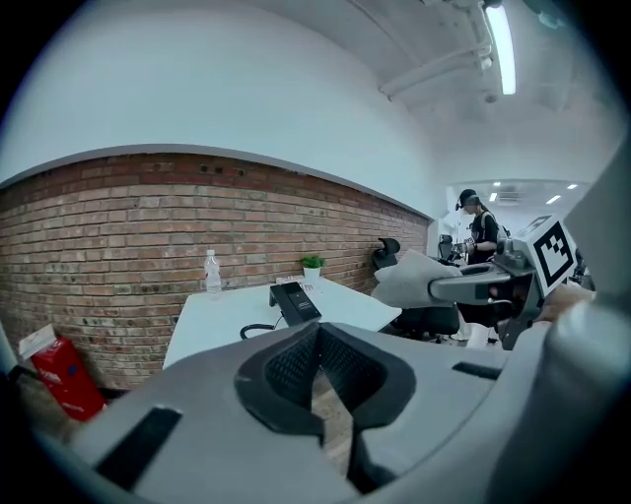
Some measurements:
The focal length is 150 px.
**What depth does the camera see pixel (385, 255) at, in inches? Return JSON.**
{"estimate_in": 48.1}

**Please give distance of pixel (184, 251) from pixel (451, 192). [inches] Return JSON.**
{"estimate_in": 157.6}

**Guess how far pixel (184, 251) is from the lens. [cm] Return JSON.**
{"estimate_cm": 58.2}

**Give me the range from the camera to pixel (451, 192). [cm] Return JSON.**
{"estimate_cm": 232.8}

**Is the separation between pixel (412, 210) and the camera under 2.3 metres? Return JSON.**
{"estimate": true}

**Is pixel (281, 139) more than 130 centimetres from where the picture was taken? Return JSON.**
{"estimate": false}

